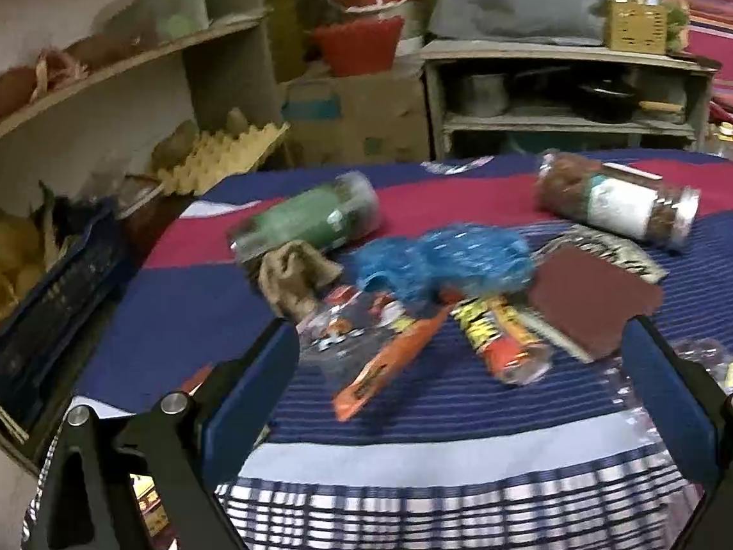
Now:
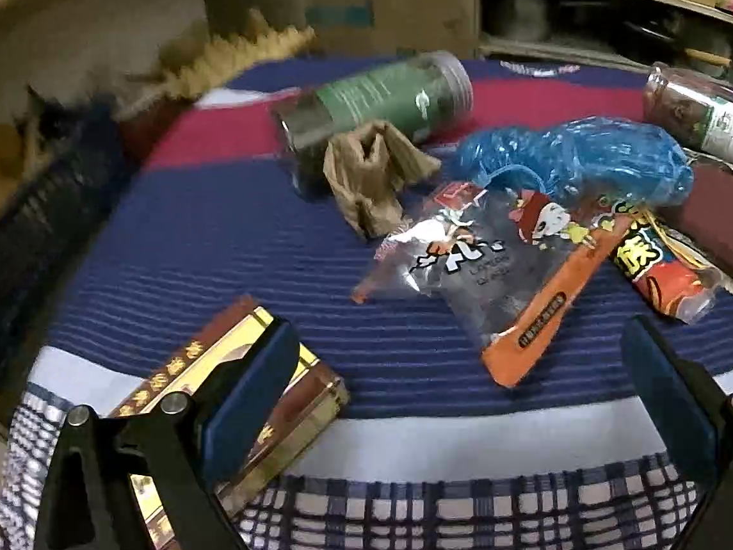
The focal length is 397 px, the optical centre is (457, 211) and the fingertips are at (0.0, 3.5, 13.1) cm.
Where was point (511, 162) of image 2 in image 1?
[381, 269]
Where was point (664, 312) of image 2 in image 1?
[498, 378]
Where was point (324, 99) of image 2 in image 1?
[261, 224]
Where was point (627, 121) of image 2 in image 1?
[479, 225]
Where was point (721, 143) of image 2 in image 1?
[602, 217]
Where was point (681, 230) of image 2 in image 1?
[535, 308]
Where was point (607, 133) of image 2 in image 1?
[457, 239]
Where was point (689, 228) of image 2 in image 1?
[539, 306]
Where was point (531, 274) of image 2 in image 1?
[368, 353]
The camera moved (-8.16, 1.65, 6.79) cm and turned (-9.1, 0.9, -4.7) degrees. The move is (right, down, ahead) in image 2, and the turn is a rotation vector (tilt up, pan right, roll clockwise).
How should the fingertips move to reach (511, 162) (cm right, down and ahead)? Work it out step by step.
In image 1: (381, 269)
Lens distortion: small
Without the rotation = (381, 269) rotated by (9.1, -0.9, 4.7) degrees = (373, 199)
Disparity in x = 373 - 511 = -138 px
Pixels from centre = 373 - 457 = -84 px
Depth = (focal length × move right - pixels from centre × move ahead) / disparity = (397 × (-8.16) - (-84) × 6.79) / (-138) = (-3239.52 - (-570.36)) / (-138) = -2669.16 / (-138) = 19.3 cm
Right of the camera = (x - centre x) × depth / focal length = (511 - 457) × 19.3 / 397 = 2.6 cm
Down from the camera = (y - centre y) × depth / focal length = (162 - 211) × 19.3 / 397 = -2.4 cm
From the fingertips = (right, down, depth) - fingertips = (2.6, -2.4, 19.3) - (0.0, 3.5, 13.1) = (2.6, -5.9, 6.2) cm
Would closing now pinch that exact spot? no
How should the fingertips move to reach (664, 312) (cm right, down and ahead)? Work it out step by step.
In image 1: (498, 378)
Lens distortion: too large to triangulate
Estimated depth ≈ 15.9 cm
Right of the camera ≈ 9.5 cm
Down from the camera ≈ 4.6 cm
From the fingertips = (right, down, depth) - fingertips = (9.5, 4.6, 15.9) - (0.0, 3.5, 13.1) = (9.5, 1.1, 2.8) cm
Would closing now pinch that exact spot? no
